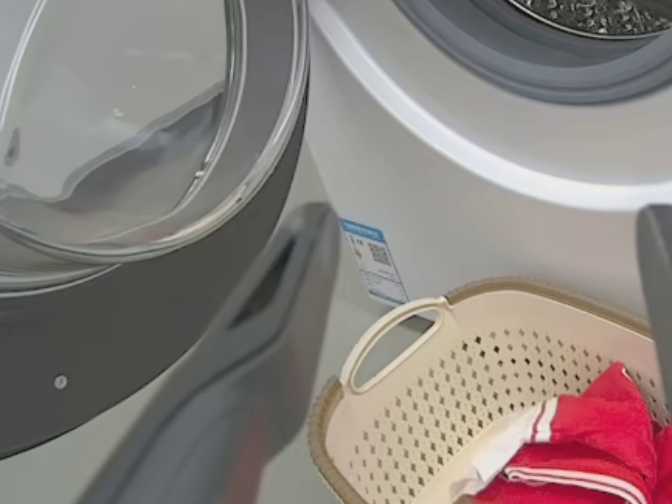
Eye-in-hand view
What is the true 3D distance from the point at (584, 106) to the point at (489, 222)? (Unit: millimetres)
Looks like 143 millimeters.
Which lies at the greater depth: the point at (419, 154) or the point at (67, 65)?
The point at (419, 154) is further.
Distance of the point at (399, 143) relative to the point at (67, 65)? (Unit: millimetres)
Around 290 millimeters.
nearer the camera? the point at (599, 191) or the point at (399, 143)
It looks like the point at (599, 191) is nearer.
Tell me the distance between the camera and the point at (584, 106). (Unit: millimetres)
Depth: 504 millimeters.
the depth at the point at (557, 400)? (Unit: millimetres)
Around 585 millimeters.
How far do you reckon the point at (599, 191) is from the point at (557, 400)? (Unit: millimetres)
The distance is about 171 millimeters.
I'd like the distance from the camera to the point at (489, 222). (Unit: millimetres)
Close to 616 millimeters.
